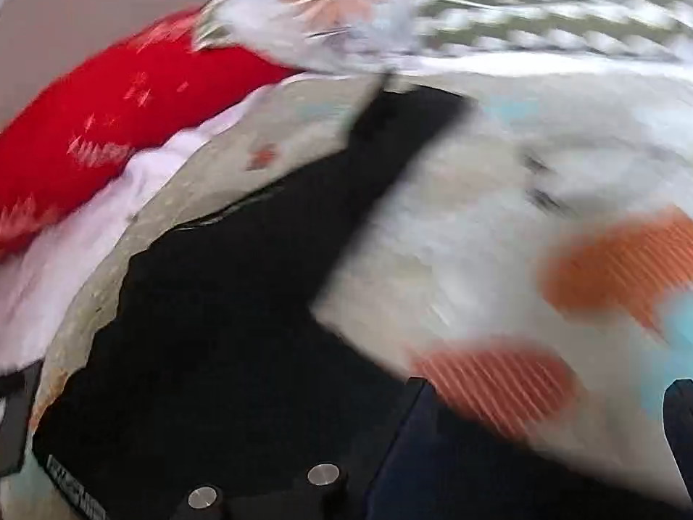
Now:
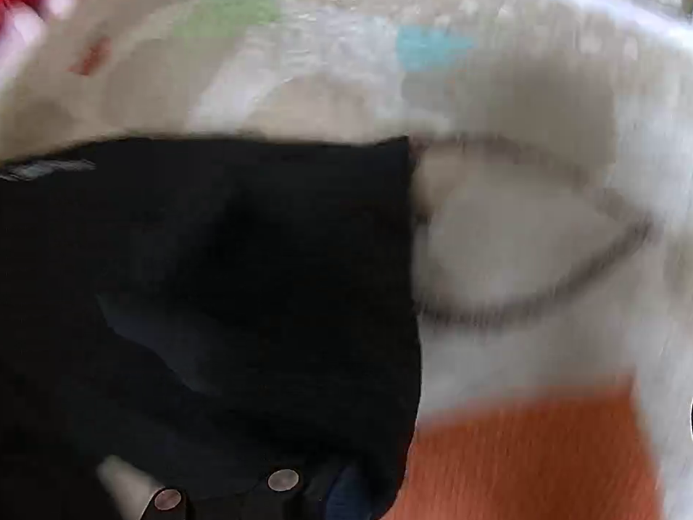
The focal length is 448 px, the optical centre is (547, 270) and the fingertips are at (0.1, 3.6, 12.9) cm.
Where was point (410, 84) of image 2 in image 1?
[514, 126]
